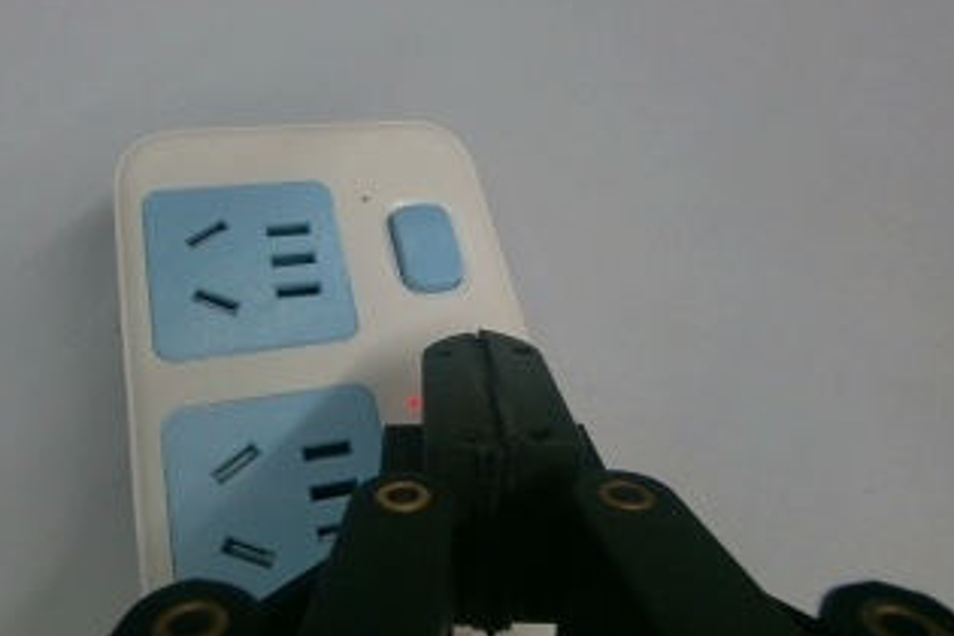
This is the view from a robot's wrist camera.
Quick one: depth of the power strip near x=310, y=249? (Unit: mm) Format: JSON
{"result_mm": 119}
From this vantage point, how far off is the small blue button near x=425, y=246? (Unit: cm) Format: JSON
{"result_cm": 12.4}
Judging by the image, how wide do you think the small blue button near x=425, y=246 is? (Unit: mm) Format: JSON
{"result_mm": 12}
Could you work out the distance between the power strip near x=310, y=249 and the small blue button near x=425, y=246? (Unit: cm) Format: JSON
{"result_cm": 2.1}
